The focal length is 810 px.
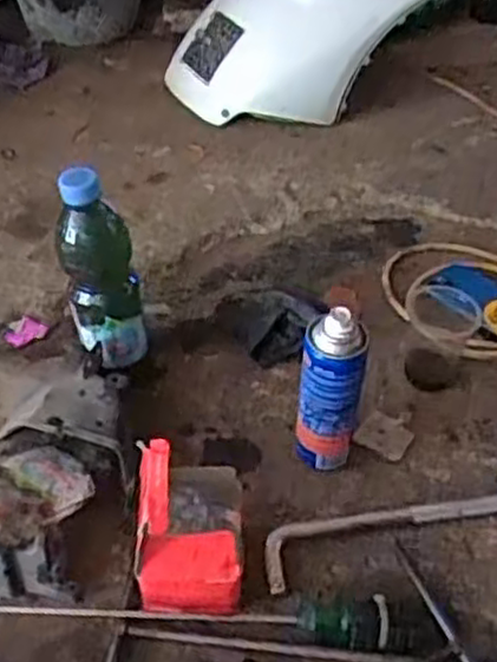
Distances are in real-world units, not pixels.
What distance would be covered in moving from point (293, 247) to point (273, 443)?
28.7cm

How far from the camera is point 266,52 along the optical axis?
1.12 m

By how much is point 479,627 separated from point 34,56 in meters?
1.06

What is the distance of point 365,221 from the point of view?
3.323 feet

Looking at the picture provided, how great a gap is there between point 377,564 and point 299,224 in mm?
450

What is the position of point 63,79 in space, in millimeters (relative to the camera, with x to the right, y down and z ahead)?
(-284, -385, 1222)

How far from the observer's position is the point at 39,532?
24.80 inches

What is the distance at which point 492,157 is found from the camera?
1122 millimetres

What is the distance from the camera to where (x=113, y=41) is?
50.98 inches

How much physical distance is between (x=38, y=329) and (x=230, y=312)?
0.688 feet

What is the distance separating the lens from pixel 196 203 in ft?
3.27

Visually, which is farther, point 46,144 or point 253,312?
point 46,144

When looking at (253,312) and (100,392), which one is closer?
(100,392)

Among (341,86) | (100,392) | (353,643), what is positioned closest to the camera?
(353,643)

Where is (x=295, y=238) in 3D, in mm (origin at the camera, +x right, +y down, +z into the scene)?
(58, -112, 981)

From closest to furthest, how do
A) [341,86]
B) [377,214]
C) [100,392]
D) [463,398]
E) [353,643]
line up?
1. [353,643]
2. [100,392]
3. [463,398]
4. [377,214]
5. [341,86]

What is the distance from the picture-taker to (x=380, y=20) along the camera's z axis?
42.86 inches

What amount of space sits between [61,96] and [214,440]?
2.187 ft

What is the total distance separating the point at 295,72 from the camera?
1140 millimetres

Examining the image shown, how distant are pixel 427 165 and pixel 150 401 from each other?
532 mm

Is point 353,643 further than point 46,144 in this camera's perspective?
No

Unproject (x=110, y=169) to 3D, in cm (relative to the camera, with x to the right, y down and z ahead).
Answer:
(-17.8, -20.9, 103.4)

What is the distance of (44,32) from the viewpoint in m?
1.32
